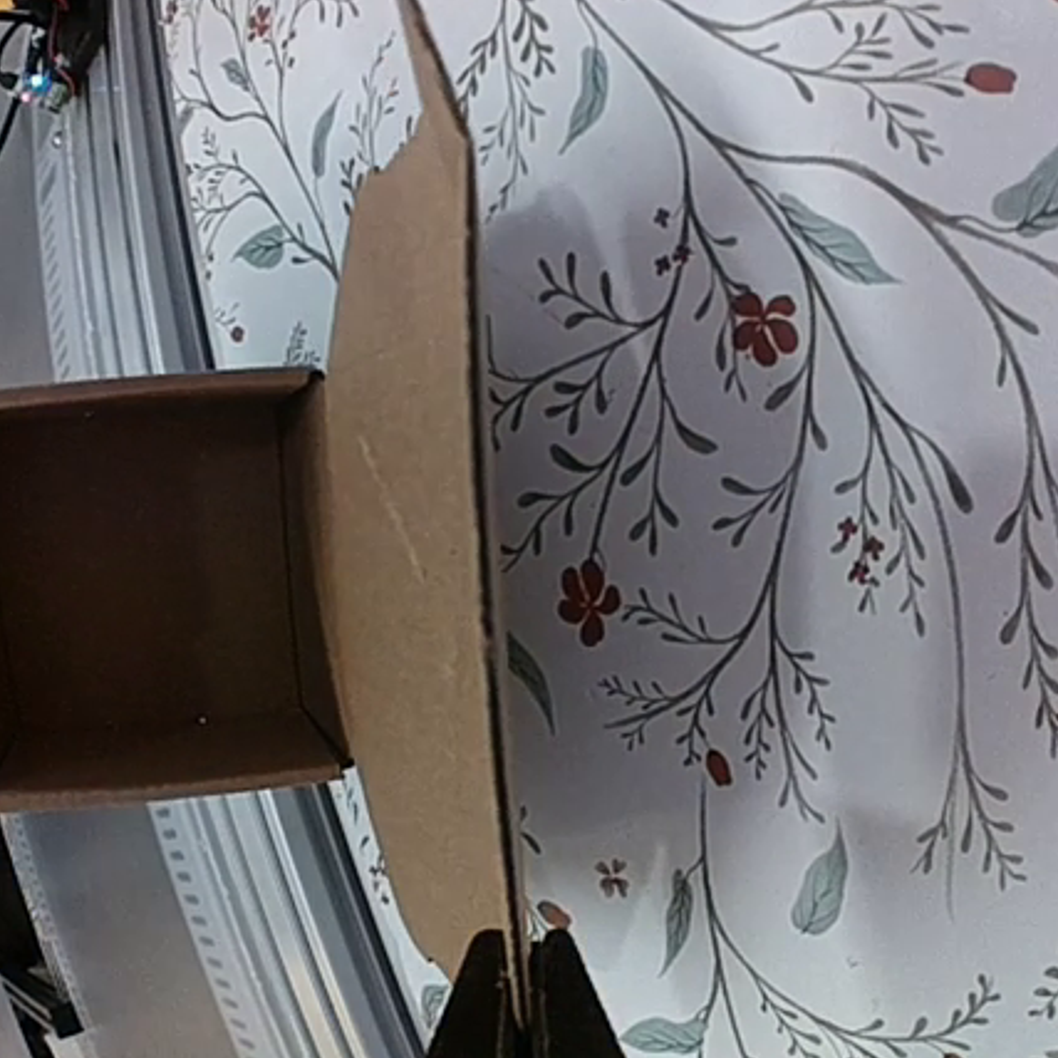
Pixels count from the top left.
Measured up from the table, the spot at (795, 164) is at 0.0 cm.
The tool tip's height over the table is 8.8 cm.
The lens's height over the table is 15.4 cm.
